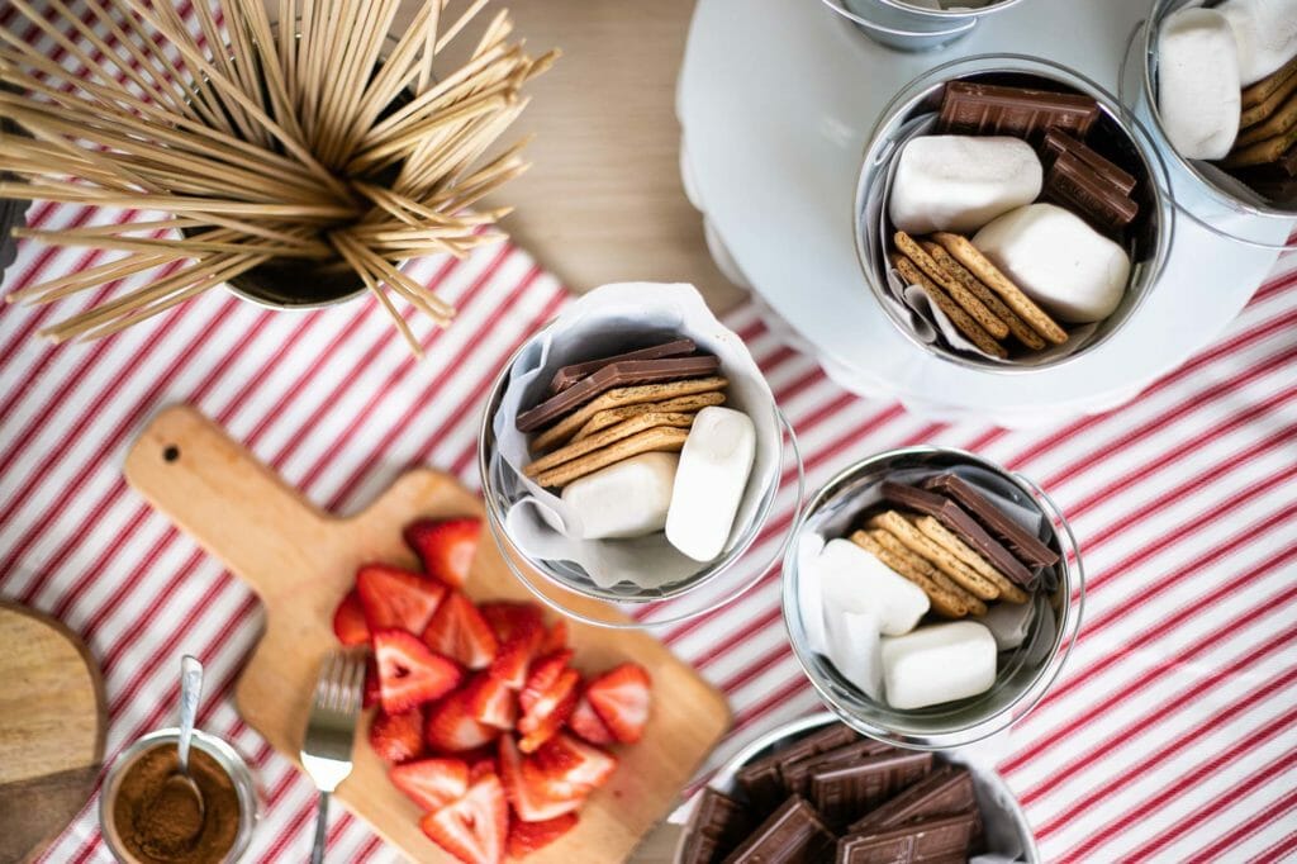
Question: At what distance from the camera does the white marshmallow @ (711,482) appear?
Answer: Estimated at 535 millimetres.

Question: Estimate the distance between the camera and the white parchment paper liner @ (602,338).
Answer: The camera is 561 millimetres from the white parchment paper liner @ (602,338).

Question: How far does the camera sit from the chocolate bar segment @ (616,380)?
Answer: The camera is 537 millimetres from the chocolate bar segment @ (616,380).

Question: Checking: how far is the marshmallow @ (1058,261) from the white parchment paper liner @ (602,338)?
Answer: approx 152 millimetres

